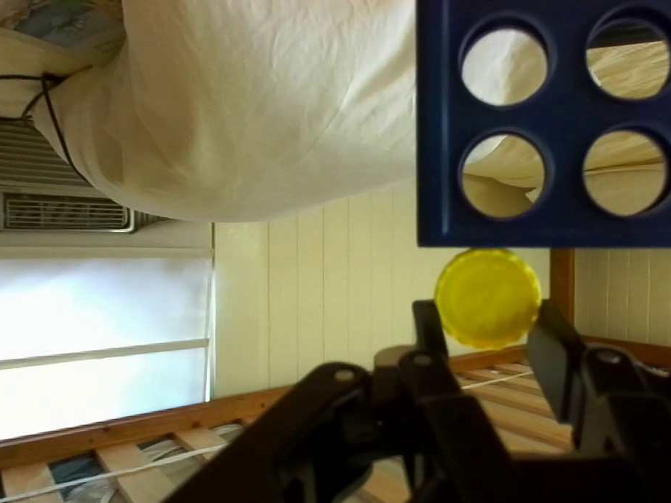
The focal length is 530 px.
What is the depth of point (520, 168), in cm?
145.3
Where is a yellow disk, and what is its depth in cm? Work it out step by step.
Location: (487, 290)
Edge pixels: (434, 299), (540, 299)
Size in the image = 540 - 434 = 106 px
Real size ≈ 3.2 cm
Distance from the camera = focal length * real size / size in the image = 530 * 3.2 / 106 = 16.0 cm
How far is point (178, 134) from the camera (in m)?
0.411
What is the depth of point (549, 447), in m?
1.083
